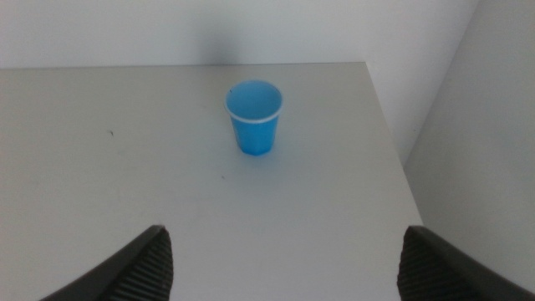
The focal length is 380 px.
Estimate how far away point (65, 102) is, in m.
0.553
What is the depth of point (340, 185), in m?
0.477
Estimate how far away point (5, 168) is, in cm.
48.3
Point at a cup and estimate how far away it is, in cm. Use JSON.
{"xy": [253, 101], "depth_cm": 48.0}
